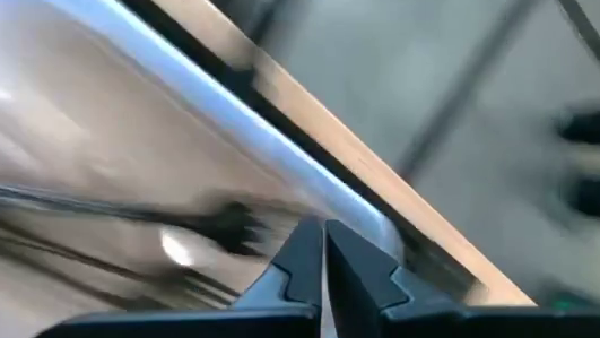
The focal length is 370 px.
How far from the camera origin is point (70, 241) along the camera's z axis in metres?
0.18

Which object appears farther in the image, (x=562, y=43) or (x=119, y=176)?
(x=562, y=43)

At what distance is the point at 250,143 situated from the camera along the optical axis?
0.21 m

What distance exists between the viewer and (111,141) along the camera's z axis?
182mm

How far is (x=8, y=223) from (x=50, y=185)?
0.03 m

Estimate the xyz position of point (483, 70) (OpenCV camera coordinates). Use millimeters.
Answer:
(691, -372, 1387)

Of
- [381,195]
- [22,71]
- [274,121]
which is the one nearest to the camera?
[22,71]

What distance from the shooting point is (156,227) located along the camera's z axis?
19.6 cm

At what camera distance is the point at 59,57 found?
170 millimetres

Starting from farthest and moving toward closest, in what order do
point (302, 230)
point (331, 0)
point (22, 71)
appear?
1. point (331, 0)
2. point (22, 71)
3. point (302, 230)

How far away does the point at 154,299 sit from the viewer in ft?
0.66

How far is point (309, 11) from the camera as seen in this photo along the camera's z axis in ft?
3.60

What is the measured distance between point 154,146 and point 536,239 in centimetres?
183.3

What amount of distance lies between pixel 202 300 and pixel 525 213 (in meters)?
1.70

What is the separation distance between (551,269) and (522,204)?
0.40m

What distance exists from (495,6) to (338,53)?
0.70 meters

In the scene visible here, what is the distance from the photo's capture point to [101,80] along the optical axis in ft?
0.58

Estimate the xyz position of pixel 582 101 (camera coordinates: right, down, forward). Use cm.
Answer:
(124.8, -30.0, 162.0)

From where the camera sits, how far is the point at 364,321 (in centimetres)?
6.6

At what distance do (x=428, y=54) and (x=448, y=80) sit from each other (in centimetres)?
12.6

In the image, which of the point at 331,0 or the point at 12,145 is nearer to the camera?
the point at 12,145

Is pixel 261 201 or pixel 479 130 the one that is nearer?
pixel 261 201

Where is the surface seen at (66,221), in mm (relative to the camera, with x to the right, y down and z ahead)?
(-116, 26, 180)
